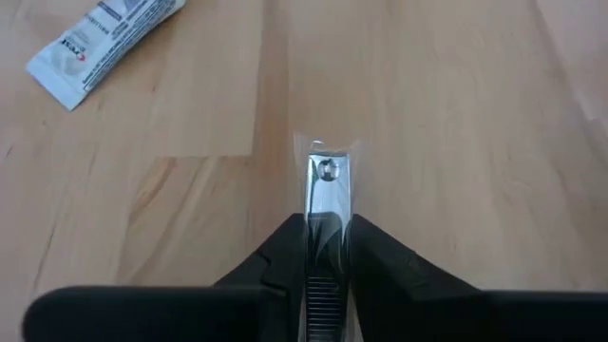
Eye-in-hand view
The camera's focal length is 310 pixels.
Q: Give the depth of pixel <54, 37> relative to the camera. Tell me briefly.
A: Around 6.3in.
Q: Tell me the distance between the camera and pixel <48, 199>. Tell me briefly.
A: Somewhere near 4.9in.
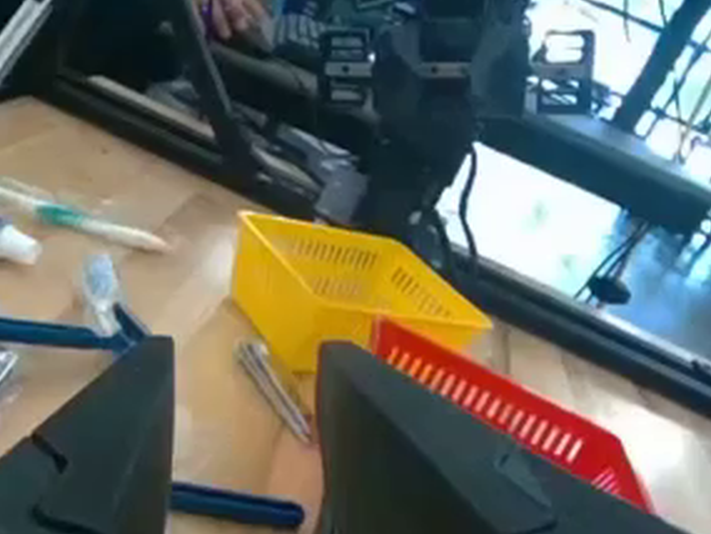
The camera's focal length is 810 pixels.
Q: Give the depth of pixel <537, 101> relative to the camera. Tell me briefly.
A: Around 23.3in.
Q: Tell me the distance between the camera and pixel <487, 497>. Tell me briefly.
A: Somewhere near 2.7in.
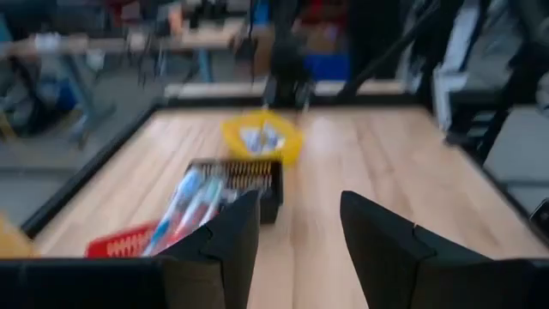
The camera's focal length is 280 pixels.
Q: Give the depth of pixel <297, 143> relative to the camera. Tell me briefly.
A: Around 19.9in.
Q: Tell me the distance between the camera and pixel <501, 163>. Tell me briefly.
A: Somewhere near 70.0in.
